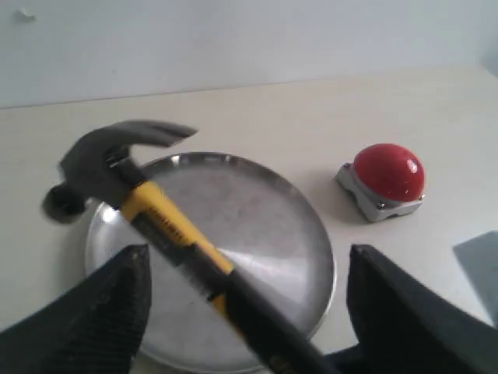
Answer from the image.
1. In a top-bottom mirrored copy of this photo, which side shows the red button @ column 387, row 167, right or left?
right
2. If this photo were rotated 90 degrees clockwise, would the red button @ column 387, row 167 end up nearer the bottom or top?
bottom
